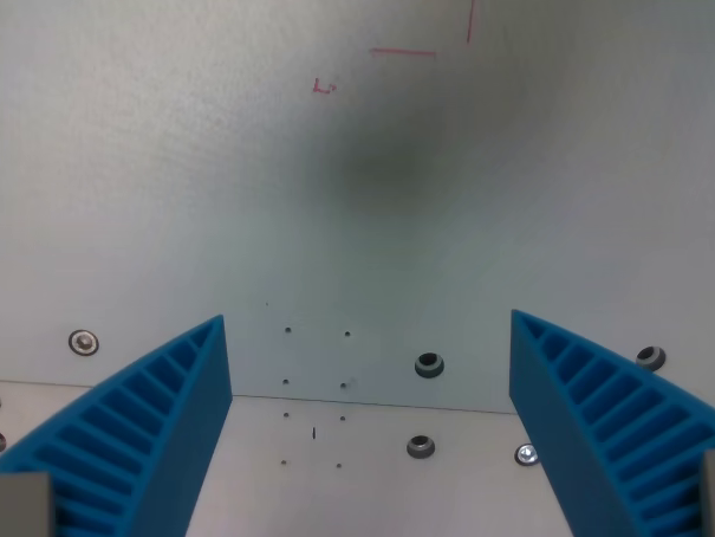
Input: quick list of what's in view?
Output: Two blue ribbed gripper fingers, a pale flat surface with a seam, red marks, small holes, and some round screw fittings.
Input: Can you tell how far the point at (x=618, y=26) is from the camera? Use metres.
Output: About 0.286 m.
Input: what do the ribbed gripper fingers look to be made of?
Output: Blue plastic or rubber
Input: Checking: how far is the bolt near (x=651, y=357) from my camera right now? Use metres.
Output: About 0.348 m.
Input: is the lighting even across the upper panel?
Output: No, there's a darker shadowy patch
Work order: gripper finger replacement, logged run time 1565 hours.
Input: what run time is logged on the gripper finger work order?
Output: The logged run time is 1565 hours.
